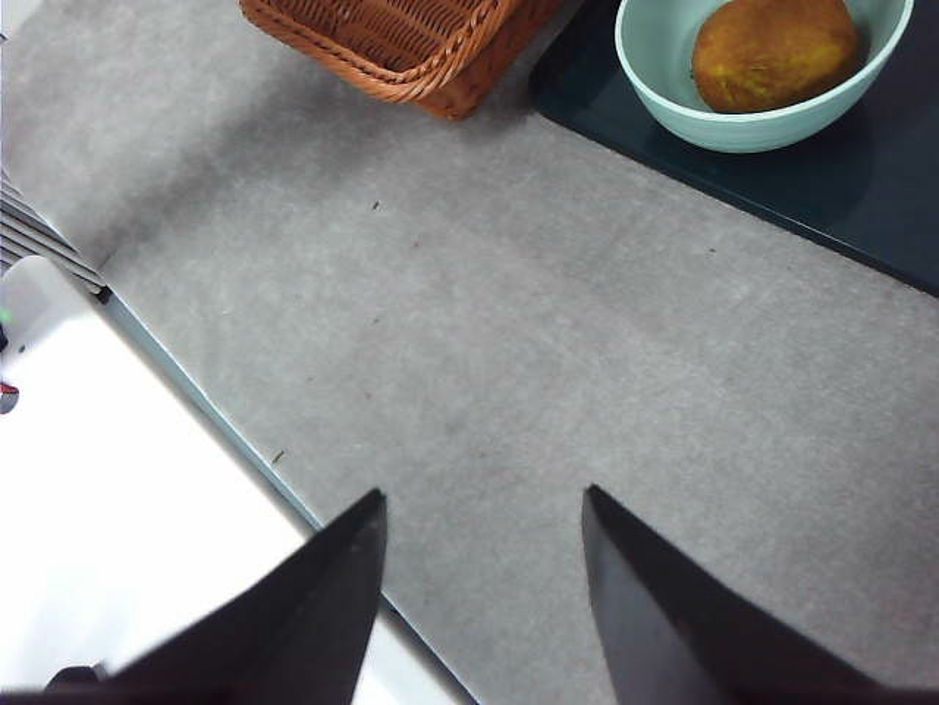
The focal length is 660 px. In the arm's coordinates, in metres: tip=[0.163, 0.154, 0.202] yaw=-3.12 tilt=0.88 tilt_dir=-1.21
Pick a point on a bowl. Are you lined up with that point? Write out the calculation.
Bowl: pixel (656, 30)
Spot straight below the gripper: (643, 597)
Error right in the image ≈ 0.040 m
Error up in the image ≈ 0.259 m
Image right, in the arm's axes = (cos(yaw), sin(yaw)) = (cos(-3.12), sin(-3.12)) = (-1.000, -0.022)
Image up, in the arm's axes = (-sin(yaw), cos(yaw)) = (0.022, -1.000)
Move = error right × image right + error up × image up = 0.040 × (-1.000, -0.022) + 0.259 × (0.022, -1.000) = (-0.034, -0.260) m
Goal = tip + move = (0.163, 0.154) + (-0.034, -0.260) = (0.129, -0.106) m
Distance to move = √((-0.034)² + (-0.260)²) = 0.262 m
Lined up (within 0.02 m)? 0.262 ≥ 0.02, so no
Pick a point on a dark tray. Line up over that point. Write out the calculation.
Dark tray: pixel (856, 187)
Spot straight below the gripper: (643, 597)
Error right in the image ≈ 0.114 m
Error up in the image ≈ 0.172 m
Image right, in the arm's axes = (cos(yaw), sin(yaw)) = (cos(-3.12), sin(-3.12)) = (-1.000, -0.022)
Image up, in the arm's axes = (-sin(yaw), cos(yaw)) = (0.022, -1.000)
Move = error right × image right + error up × image up = 0.114 × (-1.000, -0.022) + 0.172 × (0.022, -1.000) = (-0.110, -0.175) m
Goal = tip + move = (0.163, 0.154) + (-0.110, -0.175) = (0.053, -0.021) m
Distance to move = √((-0.110)² + (-0.175)²) = 0.207 m
Lined up already (within 0.02 m)? 0.207 ≥ 0.02, so no
